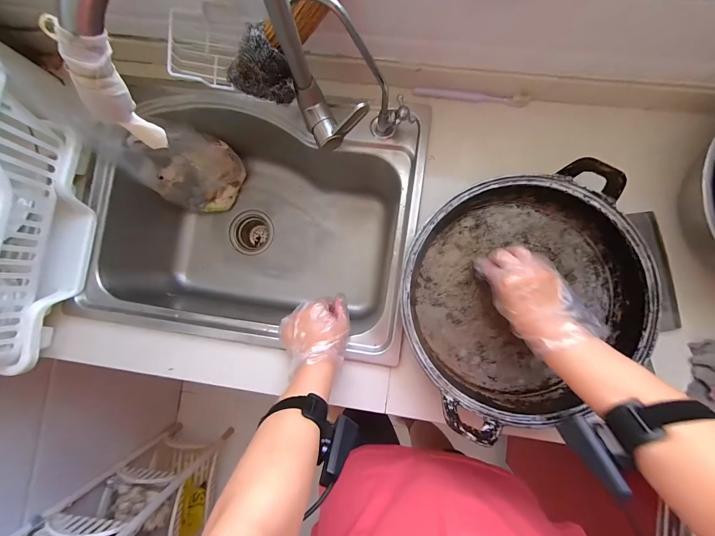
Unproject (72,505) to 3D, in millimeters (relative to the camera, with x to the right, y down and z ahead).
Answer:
(-794, 660, 837)

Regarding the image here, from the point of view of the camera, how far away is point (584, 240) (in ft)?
1.536

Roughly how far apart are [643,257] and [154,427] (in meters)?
1.534

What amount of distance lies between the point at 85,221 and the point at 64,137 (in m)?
0.132

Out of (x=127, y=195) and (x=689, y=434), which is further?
(x=127, y=195)

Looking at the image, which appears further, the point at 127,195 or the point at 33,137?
the point at 127,195

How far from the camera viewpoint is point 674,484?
0.240 m

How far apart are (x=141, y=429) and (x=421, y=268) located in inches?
49.23

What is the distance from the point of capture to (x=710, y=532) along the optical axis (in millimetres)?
217

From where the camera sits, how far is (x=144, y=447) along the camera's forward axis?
1.120 m

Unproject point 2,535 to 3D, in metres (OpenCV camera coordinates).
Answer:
(-0.851, 0.642, 0.722)

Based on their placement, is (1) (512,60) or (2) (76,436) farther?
(2) (76,436)

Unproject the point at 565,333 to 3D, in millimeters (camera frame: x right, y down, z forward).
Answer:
(242, 76, 350)

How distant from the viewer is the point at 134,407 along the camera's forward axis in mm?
1070

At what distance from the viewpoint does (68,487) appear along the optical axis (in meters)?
0.849

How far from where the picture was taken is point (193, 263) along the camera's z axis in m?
0.708

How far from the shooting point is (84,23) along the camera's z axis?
0.648 feet

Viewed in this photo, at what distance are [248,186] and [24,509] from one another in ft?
3.183

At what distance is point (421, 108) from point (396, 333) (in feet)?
1.219

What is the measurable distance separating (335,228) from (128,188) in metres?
0.409

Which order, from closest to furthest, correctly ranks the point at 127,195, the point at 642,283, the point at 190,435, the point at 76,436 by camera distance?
the point at 642,283 < the point at 127,195 < the point at 76,436 < the point at 190,435

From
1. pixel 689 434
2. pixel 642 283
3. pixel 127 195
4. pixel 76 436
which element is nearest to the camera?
pixel 689 434

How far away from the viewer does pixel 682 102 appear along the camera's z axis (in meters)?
0.449
